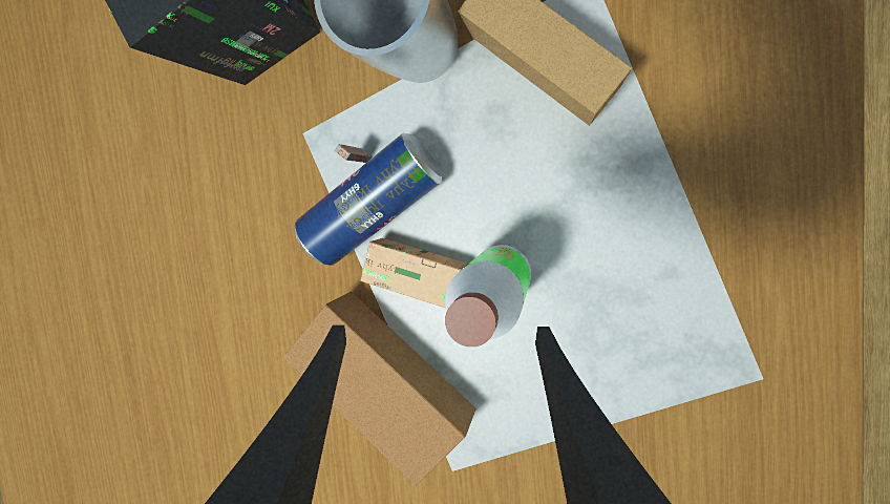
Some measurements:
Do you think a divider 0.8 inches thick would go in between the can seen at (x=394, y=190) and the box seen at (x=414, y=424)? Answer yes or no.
yes
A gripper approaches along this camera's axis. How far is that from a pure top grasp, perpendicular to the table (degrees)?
15 deg
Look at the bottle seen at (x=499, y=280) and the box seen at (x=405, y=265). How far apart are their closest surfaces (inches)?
0.2 inches
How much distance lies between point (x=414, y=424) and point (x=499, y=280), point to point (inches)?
7.0 inches
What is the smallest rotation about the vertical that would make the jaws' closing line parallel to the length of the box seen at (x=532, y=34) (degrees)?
37 deg
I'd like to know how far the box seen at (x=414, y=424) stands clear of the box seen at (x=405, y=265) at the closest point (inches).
1.1 inches
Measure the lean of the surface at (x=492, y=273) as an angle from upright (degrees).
22 deg
